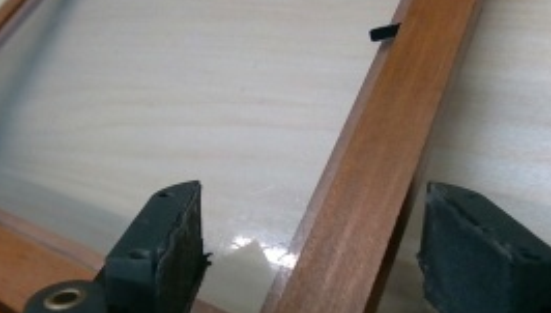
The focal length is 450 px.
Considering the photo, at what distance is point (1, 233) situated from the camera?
0.14m

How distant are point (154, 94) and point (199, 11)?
0.05 m

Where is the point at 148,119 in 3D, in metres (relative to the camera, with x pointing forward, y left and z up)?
(0.203, 0.057, 0.016)

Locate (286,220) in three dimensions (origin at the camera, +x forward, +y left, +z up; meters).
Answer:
(0.150, -0.004, -0.022)

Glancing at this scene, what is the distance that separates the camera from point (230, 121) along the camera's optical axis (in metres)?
0.18

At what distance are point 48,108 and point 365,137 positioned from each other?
0.647ft

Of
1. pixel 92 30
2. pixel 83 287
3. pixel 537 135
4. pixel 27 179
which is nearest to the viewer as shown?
pixel 83 287

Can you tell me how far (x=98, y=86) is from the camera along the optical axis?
0.23 meters

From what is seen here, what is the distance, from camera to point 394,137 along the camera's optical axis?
10.5 centimetres

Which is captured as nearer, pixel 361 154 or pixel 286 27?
pixel 361 154

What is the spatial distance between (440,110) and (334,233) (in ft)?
0.13

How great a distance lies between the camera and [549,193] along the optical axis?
11.9 cm

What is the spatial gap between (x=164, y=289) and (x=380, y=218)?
47 millimetres

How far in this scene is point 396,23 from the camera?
0.13 meters

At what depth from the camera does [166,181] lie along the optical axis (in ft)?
0.60

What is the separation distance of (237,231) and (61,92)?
0.484 ft

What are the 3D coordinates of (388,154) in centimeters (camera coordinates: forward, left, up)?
(10.2, -2.6, 0.0)

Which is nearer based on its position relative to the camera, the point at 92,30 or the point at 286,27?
the point at 286,27

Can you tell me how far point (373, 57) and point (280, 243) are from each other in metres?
0.07

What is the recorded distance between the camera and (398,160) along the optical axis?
100mm

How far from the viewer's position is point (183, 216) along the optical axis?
8.3 cm

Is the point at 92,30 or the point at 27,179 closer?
the point at 27,179

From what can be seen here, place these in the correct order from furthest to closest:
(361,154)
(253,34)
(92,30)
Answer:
(92,30), (253,34), (361,154)
